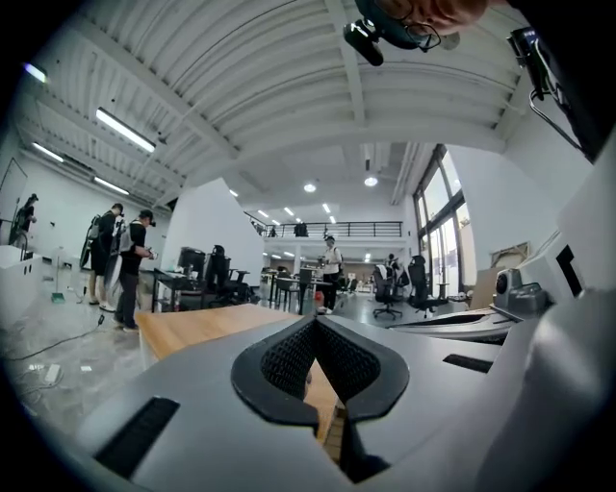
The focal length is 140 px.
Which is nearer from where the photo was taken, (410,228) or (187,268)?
(187,268)

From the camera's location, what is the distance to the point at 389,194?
20.560 feet

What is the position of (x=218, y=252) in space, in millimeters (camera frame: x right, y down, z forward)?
(-1586, 137, 2205)

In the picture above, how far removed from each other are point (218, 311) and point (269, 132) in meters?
2.191

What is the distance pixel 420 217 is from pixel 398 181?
1.719 m

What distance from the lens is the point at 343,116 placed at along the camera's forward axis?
138.2 cm

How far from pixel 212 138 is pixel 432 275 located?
6.097 metres

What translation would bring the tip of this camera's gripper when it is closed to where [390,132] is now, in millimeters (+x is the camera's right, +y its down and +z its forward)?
(857, -1298, 1149)

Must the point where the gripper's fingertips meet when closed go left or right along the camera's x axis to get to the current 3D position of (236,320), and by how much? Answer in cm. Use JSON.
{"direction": "left", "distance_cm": 50.1}

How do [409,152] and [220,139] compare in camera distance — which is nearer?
[220,139]

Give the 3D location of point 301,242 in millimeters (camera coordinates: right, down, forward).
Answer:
(-491, -73, 6906)

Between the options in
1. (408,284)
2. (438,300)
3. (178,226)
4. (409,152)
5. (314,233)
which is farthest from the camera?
(314,233)

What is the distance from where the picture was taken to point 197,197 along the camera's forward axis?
9.561 ft

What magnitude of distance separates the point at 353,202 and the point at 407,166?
293.6 cm

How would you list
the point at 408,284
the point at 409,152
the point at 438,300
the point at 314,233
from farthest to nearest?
the point at 314,233 → the point at 408,284 → the point at 409,152 → the point at 438,300

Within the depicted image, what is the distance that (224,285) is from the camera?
7.149ft

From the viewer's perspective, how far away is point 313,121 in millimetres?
1496

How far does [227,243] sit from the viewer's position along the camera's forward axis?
4066mm

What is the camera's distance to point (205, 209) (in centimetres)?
320.6

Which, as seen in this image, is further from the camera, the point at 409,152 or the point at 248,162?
the point at 409,152

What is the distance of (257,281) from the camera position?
18.609 ft

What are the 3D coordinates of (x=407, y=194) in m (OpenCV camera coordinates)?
(4.211, -2.194, 5.573)

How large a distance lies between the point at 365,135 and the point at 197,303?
143.82 inches

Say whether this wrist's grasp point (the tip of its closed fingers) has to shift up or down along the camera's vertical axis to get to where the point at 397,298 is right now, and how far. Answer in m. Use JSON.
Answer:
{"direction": "down", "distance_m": 1.112}

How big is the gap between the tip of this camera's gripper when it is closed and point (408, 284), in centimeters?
590.1

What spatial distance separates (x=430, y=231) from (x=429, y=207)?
2.805 ft

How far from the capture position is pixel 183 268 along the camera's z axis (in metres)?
1.918
